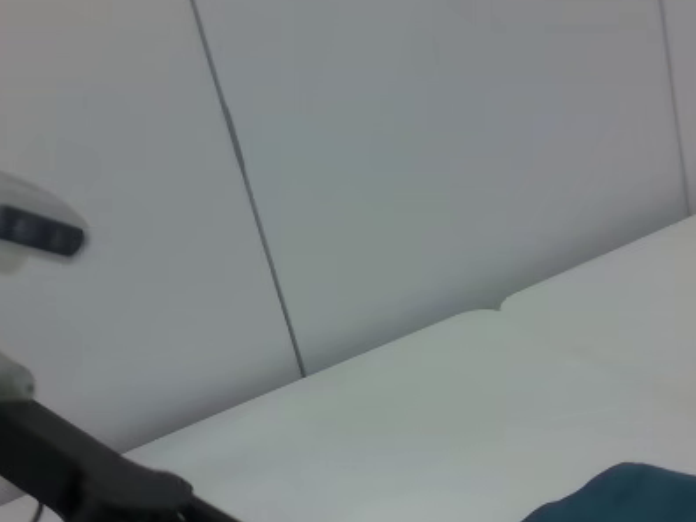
- Estimate the camera's range to point (x=387, y=519). No need to be exact. Answer in a sentence.
- I'd estimate 0.64 m.
- Tell me how far into the scene point (x=195, y=519) sits, measured from the camera. No need to be exact. Answer in a sentence.
- It's roughly 0.47 m from the lens.
- Between point (x=420, y=345) and point (x=195, y=519), what's the distance? No need to be exact. Answer in a sentence.
- That's roughly 0.41 m.
